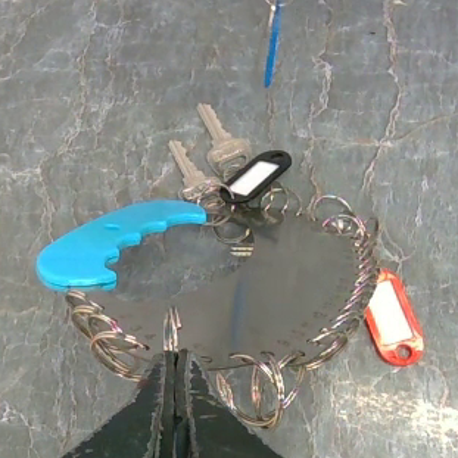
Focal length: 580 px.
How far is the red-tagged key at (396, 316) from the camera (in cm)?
26.6
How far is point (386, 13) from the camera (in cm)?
34.4
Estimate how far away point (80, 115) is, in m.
0.351
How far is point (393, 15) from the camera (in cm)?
34.3
